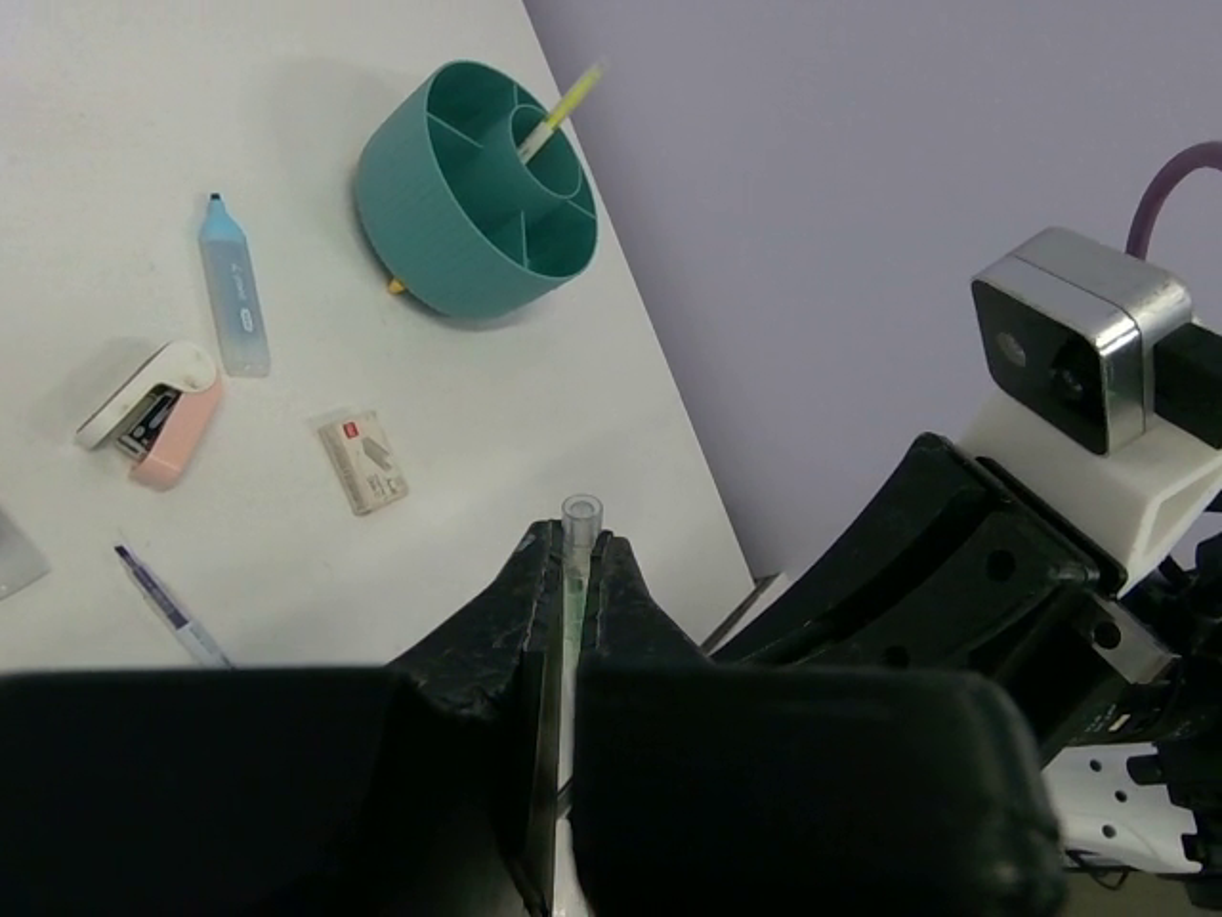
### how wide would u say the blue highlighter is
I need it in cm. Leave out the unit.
2.3

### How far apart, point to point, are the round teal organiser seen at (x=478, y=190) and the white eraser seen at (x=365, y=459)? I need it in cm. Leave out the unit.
17.9

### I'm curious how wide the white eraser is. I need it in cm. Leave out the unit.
3.4

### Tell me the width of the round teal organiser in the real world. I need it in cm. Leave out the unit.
14.5

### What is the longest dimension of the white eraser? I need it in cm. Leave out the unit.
5.8

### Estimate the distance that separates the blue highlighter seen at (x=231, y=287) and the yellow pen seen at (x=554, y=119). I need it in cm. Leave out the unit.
21.9

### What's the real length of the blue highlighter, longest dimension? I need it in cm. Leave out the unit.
10.5

